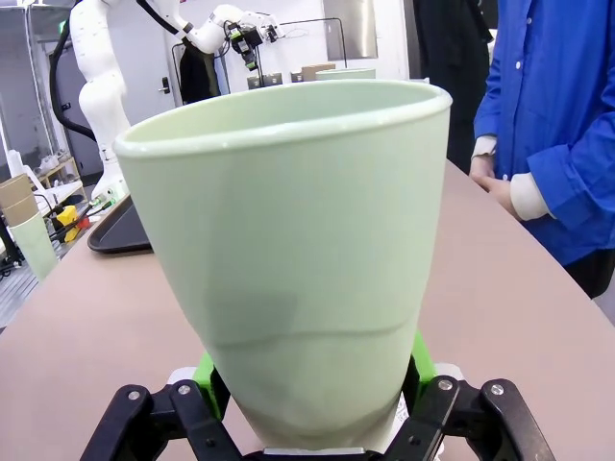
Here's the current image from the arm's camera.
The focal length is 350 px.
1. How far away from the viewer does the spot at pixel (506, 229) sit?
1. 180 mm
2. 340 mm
2
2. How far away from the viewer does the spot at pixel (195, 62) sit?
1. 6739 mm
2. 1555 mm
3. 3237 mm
3
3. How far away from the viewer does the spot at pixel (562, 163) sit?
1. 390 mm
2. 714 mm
1
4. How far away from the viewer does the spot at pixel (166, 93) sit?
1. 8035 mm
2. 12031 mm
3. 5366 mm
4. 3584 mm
4
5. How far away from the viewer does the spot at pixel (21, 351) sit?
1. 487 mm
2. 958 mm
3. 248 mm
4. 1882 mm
3
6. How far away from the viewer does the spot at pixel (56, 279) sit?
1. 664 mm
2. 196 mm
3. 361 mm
3
